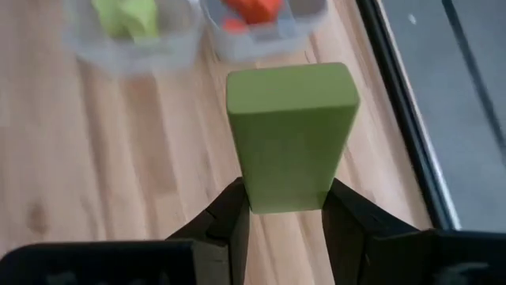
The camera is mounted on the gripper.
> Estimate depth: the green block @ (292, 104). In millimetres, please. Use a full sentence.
The green block @ (292, 104) sits 58 mm from the camera.
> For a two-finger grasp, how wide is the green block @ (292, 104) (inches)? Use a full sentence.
The green block @ (292, 104) is approximately 1.1 in in width.
